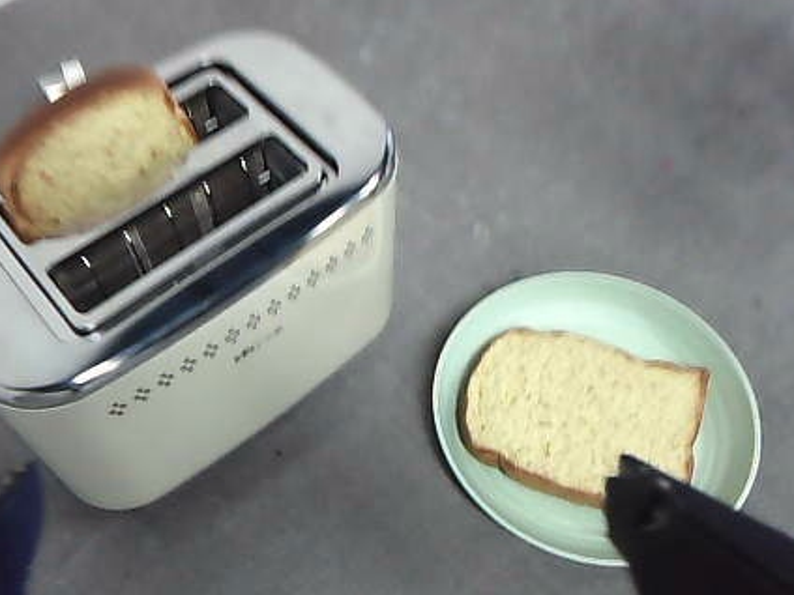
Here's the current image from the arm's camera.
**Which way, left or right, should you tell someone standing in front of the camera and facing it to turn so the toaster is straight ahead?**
right

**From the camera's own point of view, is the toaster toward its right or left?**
left

